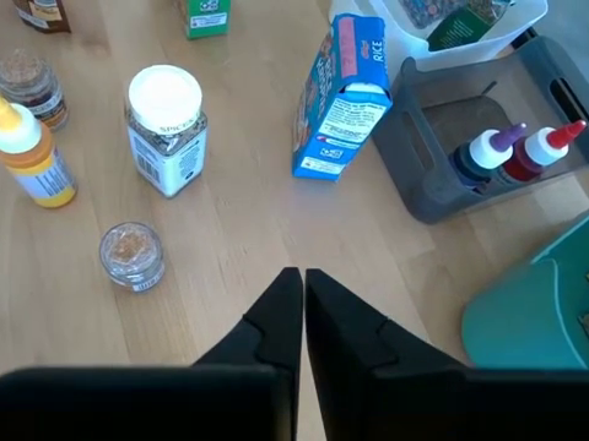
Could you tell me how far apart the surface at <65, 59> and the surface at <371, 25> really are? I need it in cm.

About 27.3 centimetres.

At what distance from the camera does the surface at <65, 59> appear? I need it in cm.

Approximately 35.0 centimetres.

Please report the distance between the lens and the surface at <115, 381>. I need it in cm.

3.3 centimetres from the camera.

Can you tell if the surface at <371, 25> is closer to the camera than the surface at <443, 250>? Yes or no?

Yes

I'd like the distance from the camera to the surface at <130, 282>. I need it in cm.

The surface at <130, 282> sits about 26.4 centimetres away.

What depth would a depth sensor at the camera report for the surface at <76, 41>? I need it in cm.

Approximately 35.9 centimetres.

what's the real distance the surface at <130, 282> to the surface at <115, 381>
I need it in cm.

It's about 25.1 centimetres.

